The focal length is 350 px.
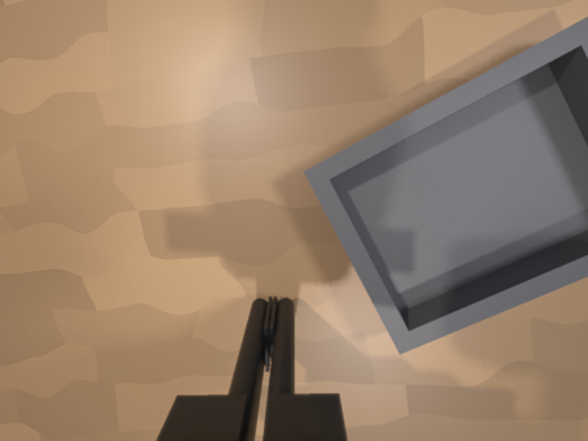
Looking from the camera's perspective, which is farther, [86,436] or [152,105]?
[86,436]

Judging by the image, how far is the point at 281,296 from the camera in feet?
0.489

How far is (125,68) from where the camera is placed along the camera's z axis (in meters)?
0.146

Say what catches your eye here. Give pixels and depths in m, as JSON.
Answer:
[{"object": "tray", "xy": [470, 196], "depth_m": 0.131}]

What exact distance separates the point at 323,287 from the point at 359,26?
0.336ft

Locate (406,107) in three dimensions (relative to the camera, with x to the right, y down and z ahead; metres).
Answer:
(0.043, -0.043, 0.133)

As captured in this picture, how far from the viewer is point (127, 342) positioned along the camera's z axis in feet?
0.533

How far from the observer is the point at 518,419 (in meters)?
0.142

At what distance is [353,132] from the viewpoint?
137mm

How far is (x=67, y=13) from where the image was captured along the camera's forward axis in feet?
0.481

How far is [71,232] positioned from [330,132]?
0.408ft

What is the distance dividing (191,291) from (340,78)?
0.109 meters

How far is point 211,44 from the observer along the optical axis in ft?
0.460

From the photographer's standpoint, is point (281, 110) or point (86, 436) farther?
point (86, 436)

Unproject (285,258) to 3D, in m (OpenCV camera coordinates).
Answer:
(-0.004, 0.016, 0.147)

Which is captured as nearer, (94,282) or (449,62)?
(449,62)

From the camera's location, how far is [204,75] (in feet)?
0.466

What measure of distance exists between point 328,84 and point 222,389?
0.138m
